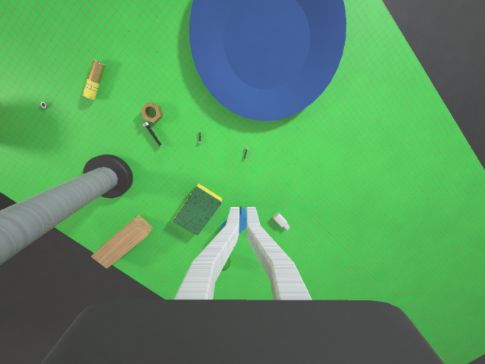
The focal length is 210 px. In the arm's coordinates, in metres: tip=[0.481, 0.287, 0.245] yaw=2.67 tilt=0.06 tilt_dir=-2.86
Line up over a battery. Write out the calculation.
Battery: at (94, 80)
Going straight down, the gripper lands at: (237, 154)
Error right in the picture ~ -0.252 m
Error up in the picture ~ 0.139 m
Picture right, in the arm's axes = (cos(yaw), sin(yaw)) = (cos(2.67), sin(2.67)) = (-0.891, 0.454)
Picture up, in the arm's axes = (-sin(yaw), cos(yaw)) = (-0.454, -0.891)
Move = error right * picture right + error up * picture up = -0.252 * (-0.891, 0.454) + 0.139 * (-0.454, -0.891) = (0.161, -0.238) m
New position = tip + move = (0.481, 0.287) + (0.161, -0.238) = (0.642, 0.049) m
Length of the move = sqrt(0.161**2 + (-0.238)**2) = 0.287 m
Lined up before moving (within 0.02 m)? 0.287 >= 0.02, so no
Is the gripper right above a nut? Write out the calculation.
Nut: at (146, 114)
Going straight down, the gripper lands at: (237, 154)
Error right in the picture ~ -0.171 m
Error up in the picture ~ 0.081 m
Picture right, in the arm's axes = (cos(yaw), sin(yaw)) = (cos(2.67), sin(2.67)) = (-0.891, 0.454)
Picture up, in the arm's axes = (-sin(yaw), cos(yaw)) = (-0.454, -0.891)
Move = error right * picture right + error up * picture up = -0.171 * (-0.891, 0.454) + 0.081 * (-0.454, -0.891) = (0.116, -0.150) m
New position = tip + move = (0.481, 0.287) + (0.116, -0.150) = (0.597, 0.137) m
Length of the move = sqrt(0.116**2 + (-0.150)**2) = 0.190 m
Lined up (within 0.02 m)? 0.190 >= 0.02, so no
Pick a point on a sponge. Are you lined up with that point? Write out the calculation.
Sponge: at (198, 209)
Going straight down, the gripper lands at: (237, 154)
Error right in the picture ~ -0.085 m
Error up in the picture ~ -0.112 m
Picture right, in the arm's axes = (cos(yaw), sin(yaw)) = (cos(2.67), sin(2.67)) = (-0.891, 0.454)
Picture up, in the arm's axes = (-sin(yaw), cos(yaw)) = (-0.454, -0.891)
Move = error right * picture right + error up * picture up = -0.085 * (-0.891, 0.454) + (-0.112) * (-0.454, -0.891) = (0.127, 0.061) m
New position = tip + move = (0.481, 0.287) + (0.127, 0.061) = (0.608, 0.348) m
Length of the move = sqrt(0.127**2 + 0.061**2) = 0.141 m
Lined up (within 0.02 m)? 0.141 >= 0.02, so no
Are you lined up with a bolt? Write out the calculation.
Bolt: at (151, 132)
Going straight down, the gripper lands at: (237, 154)
Error right in the picture ~ -0.166 m
Error up in the picture ~ 0.048 m
Picture right, in the arm's axes = (cos(yaw), sin(yaw)) = (cos(2.67), sin(2.67)) = (-0.891, 0.454)
Picture up, in the arm's axes = (-sin(yaw), cos(yaw)) = (-0.454, -0.891)
Move = error right * picture right + error up * picture up = -0.166 * (-0.891, 0.454) + 0.048 * (-0.454, -0.891) = (0.126, -0.118) m
New position = tip + move = (0.481, 0.287) + (0.126, -0.118) = (0.607, 0.169) m
Length of the move = sqrt(0.126**2 + (-0.118)**2) = 0.173 m
Lined up (within 0.02 m)? 0.173 >= 0.02, so no
